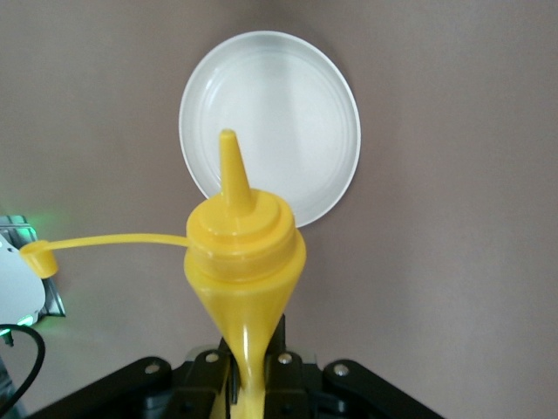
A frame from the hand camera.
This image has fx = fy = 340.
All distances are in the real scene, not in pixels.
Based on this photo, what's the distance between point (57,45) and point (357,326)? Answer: 19.9 in.
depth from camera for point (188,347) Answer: 21.2 in.
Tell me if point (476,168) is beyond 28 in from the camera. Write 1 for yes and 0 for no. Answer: 0
